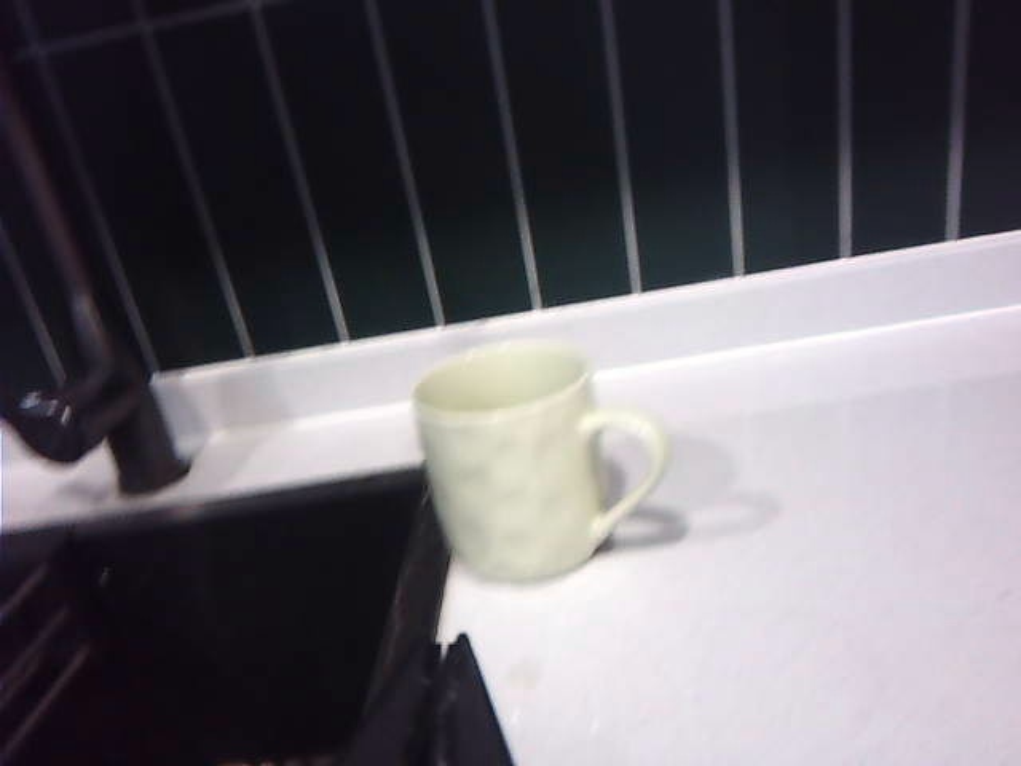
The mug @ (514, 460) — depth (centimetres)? Its depth is about 31.6 centimetres.
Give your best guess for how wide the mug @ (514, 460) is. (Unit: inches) I'd estimate 4.7 inches.
